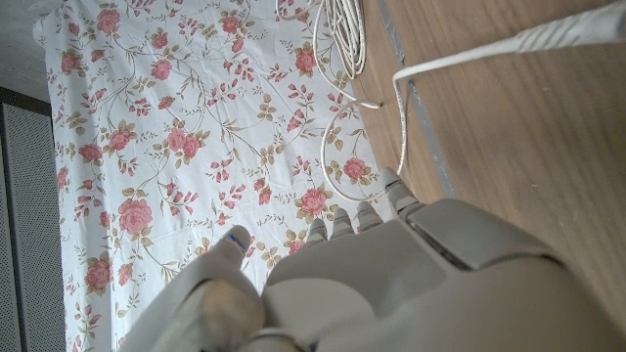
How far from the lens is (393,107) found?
308 millimetres

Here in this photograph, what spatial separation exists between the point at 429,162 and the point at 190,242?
0.53 metres

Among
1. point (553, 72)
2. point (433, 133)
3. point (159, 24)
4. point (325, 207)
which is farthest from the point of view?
point (159, 24)

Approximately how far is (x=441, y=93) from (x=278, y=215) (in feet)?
1.29

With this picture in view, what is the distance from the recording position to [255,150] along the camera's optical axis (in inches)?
21.29

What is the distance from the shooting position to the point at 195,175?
55.0 cm

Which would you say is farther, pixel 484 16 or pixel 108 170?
pixel 108 170

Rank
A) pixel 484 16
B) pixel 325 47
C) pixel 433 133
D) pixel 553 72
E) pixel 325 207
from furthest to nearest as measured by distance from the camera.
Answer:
1. pixel 325 47
2. pixel 325 207
3. pixel 433 133
4. pixel 484 16
5. pixel 553 72

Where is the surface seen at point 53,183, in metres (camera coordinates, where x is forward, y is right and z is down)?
(0.646, -0.757, 0.005)

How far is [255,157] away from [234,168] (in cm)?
5.9

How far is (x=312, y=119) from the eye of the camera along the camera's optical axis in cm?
53.4

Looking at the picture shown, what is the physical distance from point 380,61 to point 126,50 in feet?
2.48

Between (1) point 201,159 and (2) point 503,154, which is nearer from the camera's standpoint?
(2) point 503,154

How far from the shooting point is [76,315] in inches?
20.47

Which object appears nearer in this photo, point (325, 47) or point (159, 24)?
point (325, 47)

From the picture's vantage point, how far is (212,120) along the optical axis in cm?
57.0

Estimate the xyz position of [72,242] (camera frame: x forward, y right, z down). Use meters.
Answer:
(0.560, -0.606, 0.145)

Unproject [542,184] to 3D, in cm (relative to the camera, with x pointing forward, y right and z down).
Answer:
(12.6, 13.6, 0.1)

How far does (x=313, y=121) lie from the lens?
53.3 centimetres

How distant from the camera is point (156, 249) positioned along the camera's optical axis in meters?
0.53

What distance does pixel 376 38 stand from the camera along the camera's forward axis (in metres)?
0.30

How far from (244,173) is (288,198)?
0.12 m

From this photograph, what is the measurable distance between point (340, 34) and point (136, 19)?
25.94 inches
